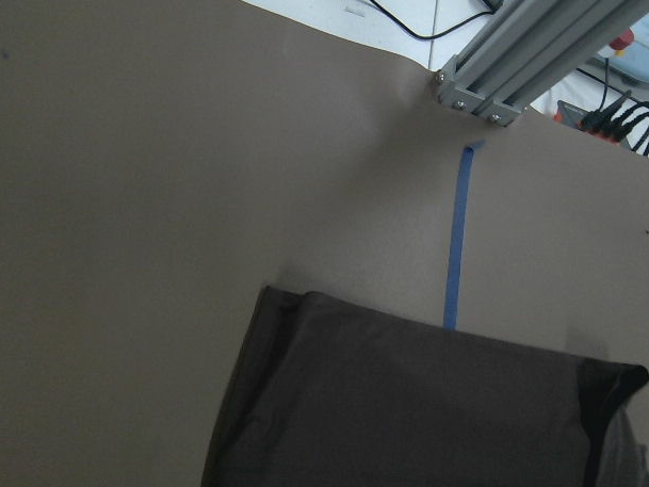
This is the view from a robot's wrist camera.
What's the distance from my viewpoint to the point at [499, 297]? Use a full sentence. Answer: Along the camera's viewing axis, the point at [499, 297] is 0.366 metres out.
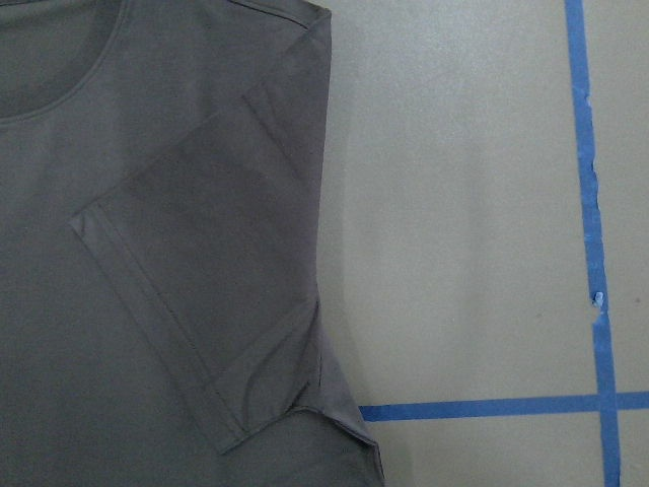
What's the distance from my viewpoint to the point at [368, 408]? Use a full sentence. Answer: Along the camera's viewing axis, the point at [368, 408] is 0.283 metres out.
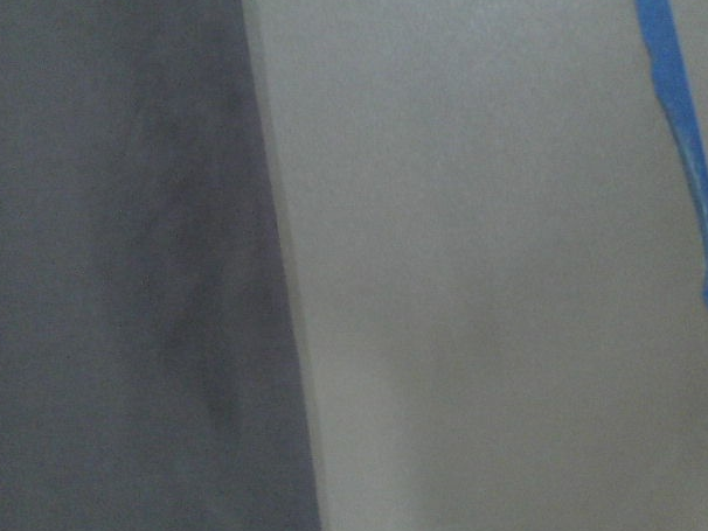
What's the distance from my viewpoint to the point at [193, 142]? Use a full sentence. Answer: Along the camera's viewing axis, the point at [193, 142] is 0.191 metres out.
